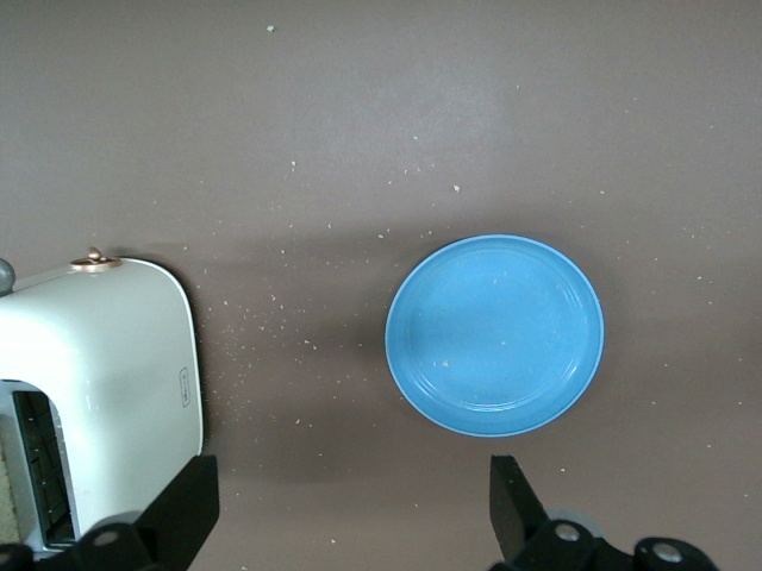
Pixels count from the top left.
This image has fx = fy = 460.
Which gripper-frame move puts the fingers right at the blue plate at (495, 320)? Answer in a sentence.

Reaching the blue plate at (495, 320) means the fingers travel 0.115 m to the right, 0.010 m up and 0.275 m forward.

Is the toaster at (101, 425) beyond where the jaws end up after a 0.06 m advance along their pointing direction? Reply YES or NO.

YES

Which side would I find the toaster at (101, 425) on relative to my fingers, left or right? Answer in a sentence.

Aligning the TCP with the toaster at (101, 425) requires a shift to the left.

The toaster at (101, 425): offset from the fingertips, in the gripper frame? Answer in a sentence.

Measured from the fingertips in gripper coordinates, the toaster at (101, 425) lies 0.188 m to the left, 0.046 m down and 0.152 m forward.

